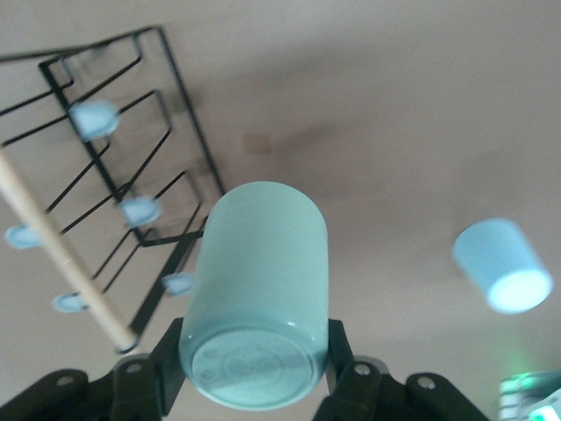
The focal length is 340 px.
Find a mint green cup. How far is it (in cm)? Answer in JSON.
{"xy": [254, 339], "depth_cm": 11.7}
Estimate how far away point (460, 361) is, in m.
0.521
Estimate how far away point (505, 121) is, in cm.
33.6
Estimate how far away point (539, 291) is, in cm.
33.6
